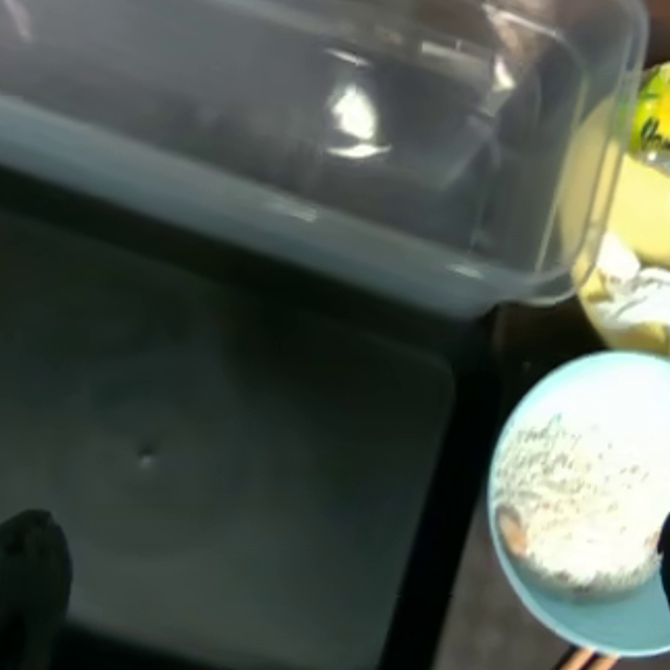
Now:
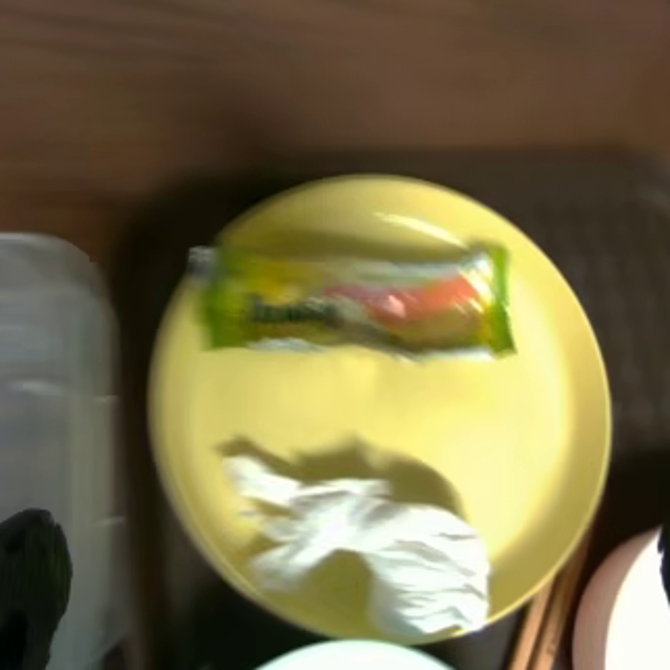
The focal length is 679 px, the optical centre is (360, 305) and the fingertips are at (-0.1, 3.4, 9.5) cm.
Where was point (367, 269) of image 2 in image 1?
out of view
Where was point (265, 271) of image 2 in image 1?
out of view
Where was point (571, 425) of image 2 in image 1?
out of view
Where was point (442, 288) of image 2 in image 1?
out of view
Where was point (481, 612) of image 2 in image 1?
out of view
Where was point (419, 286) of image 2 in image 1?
out of view
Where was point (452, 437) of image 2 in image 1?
out of view
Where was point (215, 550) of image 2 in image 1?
[579, 280]
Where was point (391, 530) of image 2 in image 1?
out of view
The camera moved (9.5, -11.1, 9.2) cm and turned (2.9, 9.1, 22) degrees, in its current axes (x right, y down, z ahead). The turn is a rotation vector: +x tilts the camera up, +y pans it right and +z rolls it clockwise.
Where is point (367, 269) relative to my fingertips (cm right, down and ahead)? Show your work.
Same point in image 1: out of view, so can't triangulate
Estimated depth ≈ 28.5 cm
Right of the camera = (x - centre x) * depth / focal length = (367 - 360) * 28.5 / 679 = 0.3 cm
Down from the camera = (y - centre y) * depth / focal length = (269 - 305) * 28.5 / 679 = -1.5 cm
From the fingertips = (right, down, depth) - fingertips = (0.3, -1.5, 28.5) - (-0.1, 3.4, 9.5) = (0.4, -4.9, 19.0) cm
Is that point where the fingertips would close? no
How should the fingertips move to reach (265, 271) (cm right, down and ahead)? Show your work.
Same point in image 1: out of view, so can't triangulate
Estimated depth ≈ 27.1 cm
Right of the camera = (x - centre x) * depth / focal length = (265 - 360) * 27.1 / 679 = -3.8 cm
Down from the camera = (y - centre y) * depth / focal length = (271 - 305) * 27.1 / 679 = -1.4 cm
From the fingertips = (right, down, depth) - fingertips = (-3.8, -1.4, 27.1) - (-0.1, 3.4, 9.5) = (-3.7, -4.8, 17.6) cm
Is that point where the fingertips would close? no
